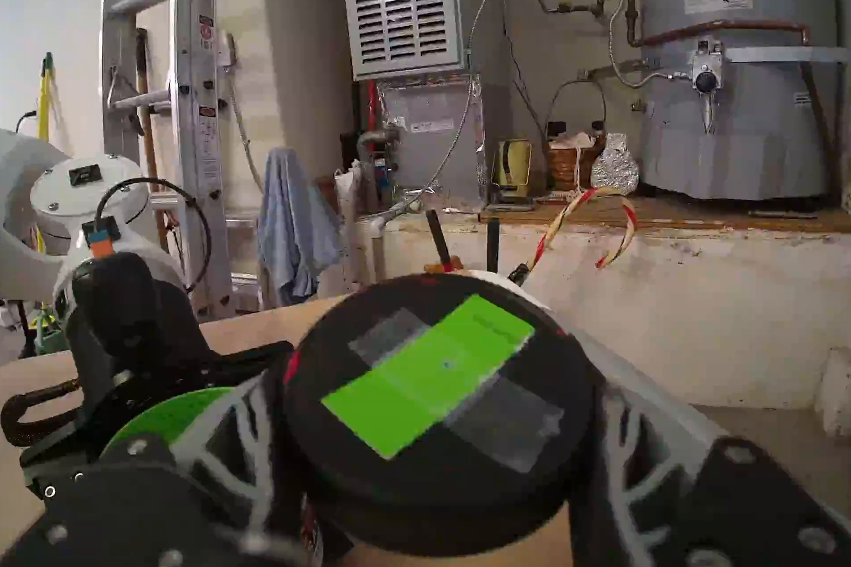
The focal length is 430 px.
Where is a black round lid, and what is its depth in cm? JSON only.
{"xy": [464, 483], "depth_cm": 7.3}
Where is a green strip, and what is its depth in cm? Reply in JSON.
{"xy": [393, 403], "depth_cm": 8.8}
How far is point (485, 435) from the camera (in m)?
0.08
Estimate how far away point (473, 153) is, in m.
1.42
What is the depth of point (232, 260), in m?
1.53
